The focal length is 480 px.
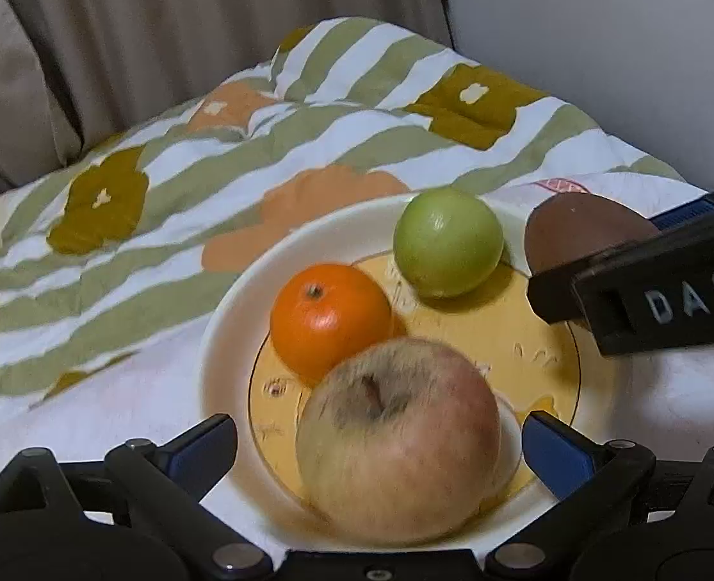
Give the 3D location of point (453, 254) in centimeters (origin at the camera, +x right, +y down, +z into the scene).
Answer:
(4.6, -1.7, 22.5)

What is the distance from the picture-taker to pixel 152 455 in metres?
0.101

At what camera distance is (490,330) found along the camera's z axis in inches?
9.10

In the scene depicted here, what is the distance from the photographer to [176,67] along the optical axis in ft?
3.629

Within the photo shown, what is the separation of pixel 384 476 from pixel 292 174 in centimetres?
62.7

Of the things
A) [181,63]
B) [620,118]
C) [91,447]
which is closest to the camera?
[91,447]

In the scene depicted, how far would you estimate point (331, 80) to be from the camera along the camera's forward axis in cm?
92.2

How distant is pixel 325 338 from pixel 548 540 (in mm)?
152

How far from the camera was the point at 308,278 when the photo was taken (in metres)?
0.220

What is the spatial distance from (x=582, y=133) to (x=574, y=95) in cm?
46.9

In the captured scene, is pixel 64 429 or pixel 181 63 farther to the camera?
pixel 181 63

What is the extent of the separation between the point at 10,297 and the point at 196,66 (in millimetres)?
763

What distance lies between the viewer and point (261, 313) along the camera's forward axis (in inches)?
10.20

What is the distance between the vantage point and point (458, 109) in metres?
0.749

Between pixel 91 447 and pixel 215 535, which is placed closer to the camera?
pixel 215 535

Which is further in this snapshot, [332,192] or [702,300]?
[332,192]

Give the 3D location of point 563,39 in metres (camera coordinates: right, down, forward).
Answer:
(0.433, -0.542, 0.851)

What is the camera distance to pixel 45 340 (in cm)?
63.3

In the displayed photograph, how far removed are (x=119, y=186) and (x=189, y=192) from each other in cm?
18.7

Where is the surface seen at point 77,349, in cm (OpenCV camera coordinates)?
(-39.8, 8.0, 59.2)

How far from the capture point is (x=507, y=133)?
2.140ft

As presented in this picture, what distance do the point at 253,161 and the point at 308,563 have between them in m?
0.728

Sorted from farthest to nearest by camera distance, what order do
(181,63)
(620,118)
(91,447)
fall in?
(181,63) > (620,118) > (91,447)
